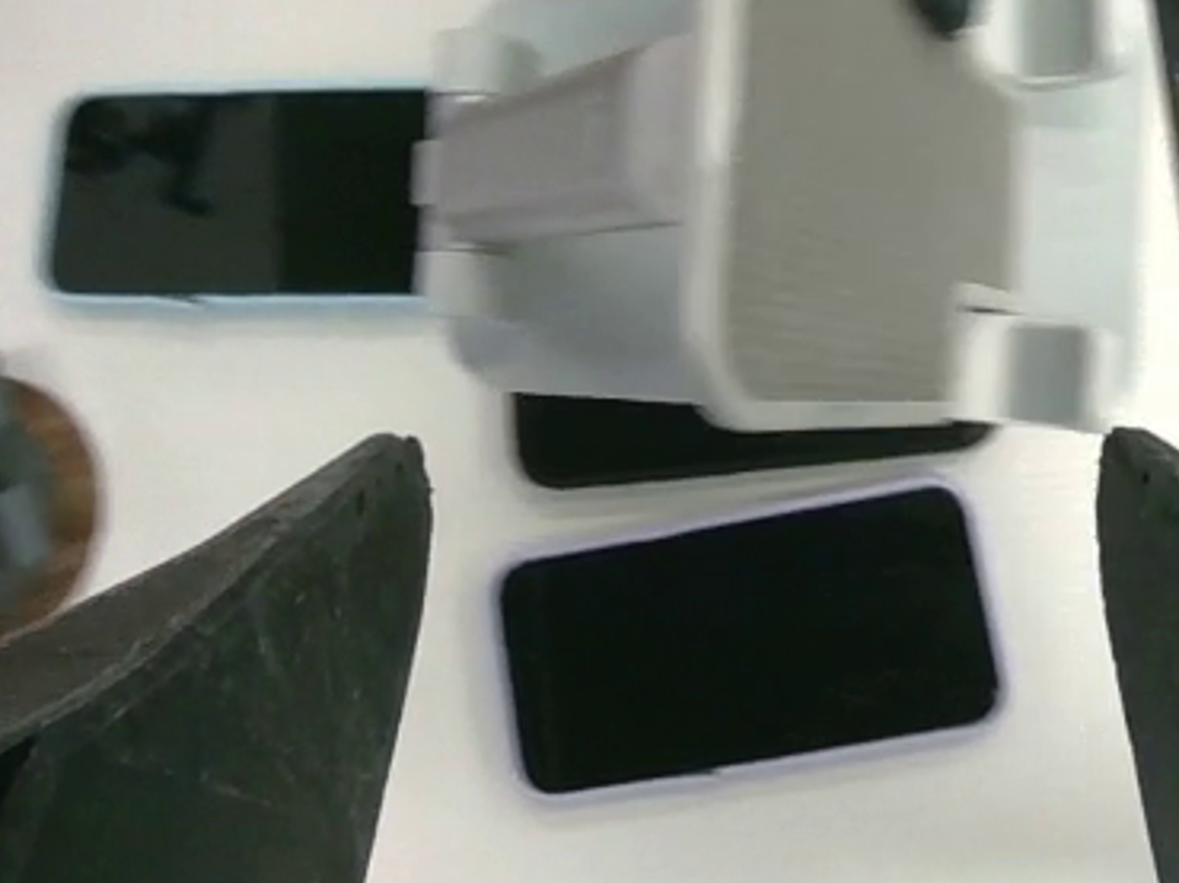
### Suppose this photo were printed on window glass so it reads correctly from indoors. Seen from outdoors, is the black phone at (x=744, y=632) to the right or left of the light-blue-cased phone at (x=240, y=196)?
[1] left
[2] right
[1]

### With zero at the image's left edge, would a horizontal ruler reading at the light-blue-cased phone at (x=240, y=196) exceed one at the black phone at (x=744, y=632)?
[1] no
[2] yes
[1]

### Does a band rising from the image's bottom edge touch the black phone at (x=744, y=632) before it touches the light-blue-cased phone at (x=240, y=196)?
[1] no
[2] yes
[2]

